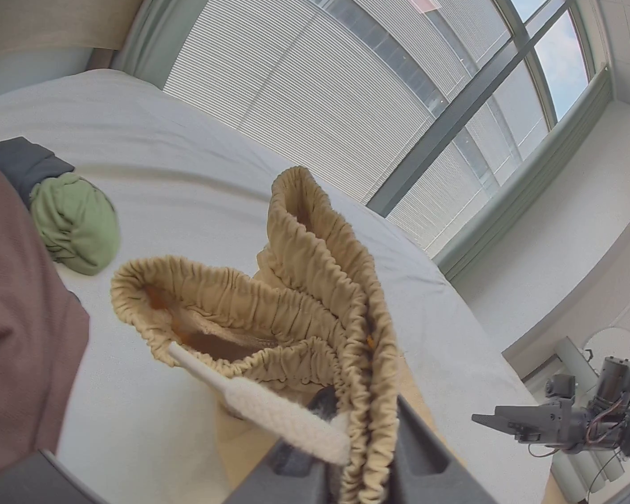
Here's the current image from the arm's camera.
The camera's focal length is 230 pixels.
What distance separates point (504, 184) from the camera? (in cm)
138.8
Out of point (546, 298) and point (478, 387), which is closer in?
point (478, 387)
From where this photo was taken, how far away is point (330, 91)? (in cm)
104.7
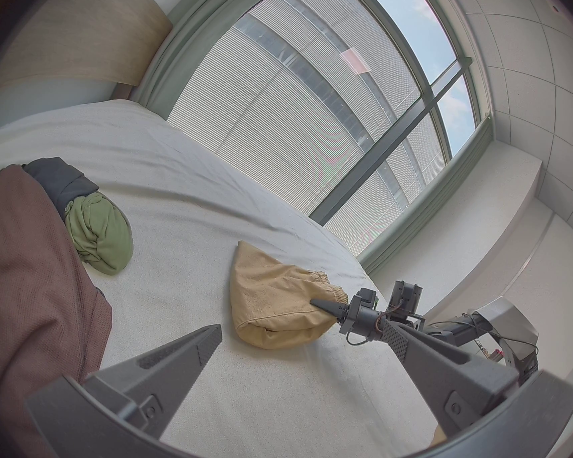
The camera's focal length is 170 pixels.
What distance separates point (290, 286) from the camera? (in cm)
34.8
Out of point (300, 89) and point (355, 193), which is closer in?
point (300, 89)
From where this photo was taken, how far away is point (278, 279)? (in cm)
36.4
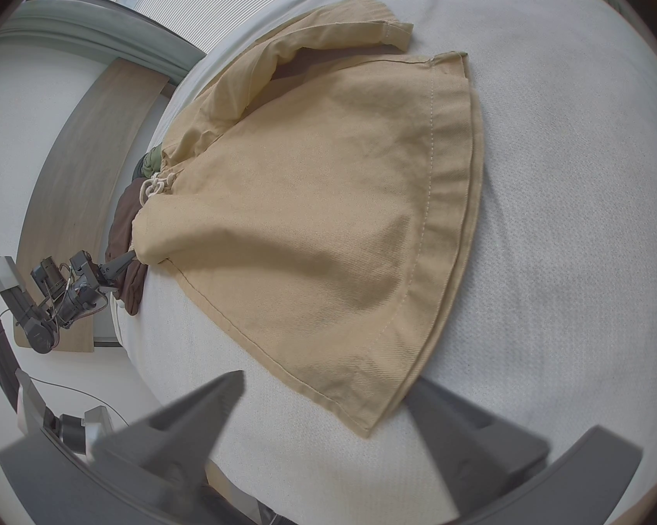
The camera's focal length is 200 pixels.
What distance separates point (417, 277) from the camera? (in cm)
8.4
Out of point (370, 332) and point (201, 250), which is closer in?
point (370, 332)
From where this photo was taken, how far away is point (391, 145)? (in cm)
9.9
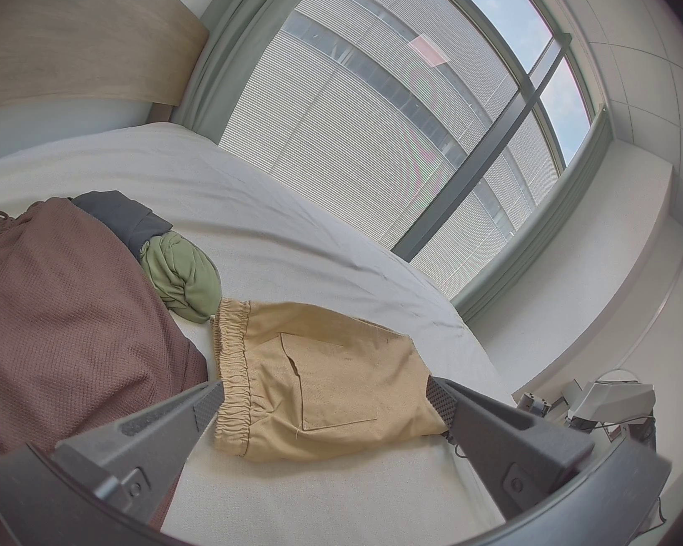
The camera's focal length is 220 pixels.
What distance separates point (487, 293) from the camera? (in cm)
172.5
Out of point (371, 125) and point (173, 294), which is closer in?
point (173, 294)
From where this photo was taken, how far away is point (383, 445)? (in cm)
25.3
